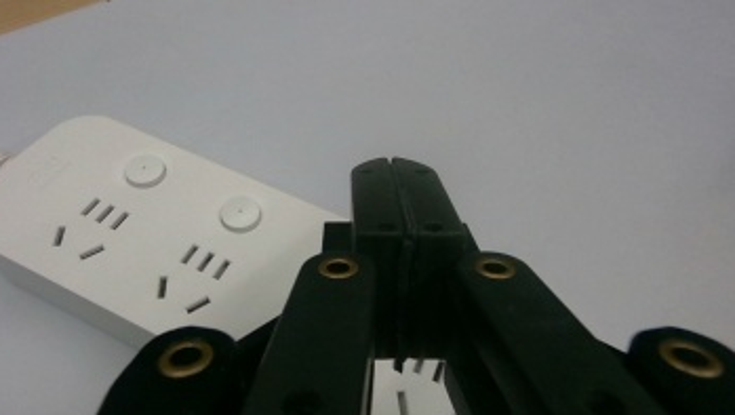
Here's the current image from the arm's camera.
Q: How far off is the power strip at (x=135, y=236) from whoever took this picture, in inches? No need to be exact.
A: 6
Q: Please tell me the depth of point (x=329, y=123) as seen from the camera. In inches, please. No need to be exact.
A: 10
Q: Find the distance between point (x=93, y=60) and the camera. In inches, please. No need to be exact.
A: 10
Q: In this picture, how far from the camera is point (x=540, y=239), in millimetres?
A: 215
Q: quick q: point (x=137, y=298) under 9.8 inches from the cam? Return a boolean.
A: True
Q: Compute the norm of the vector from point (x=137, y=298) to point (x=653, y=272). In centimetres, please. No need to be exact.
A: 22
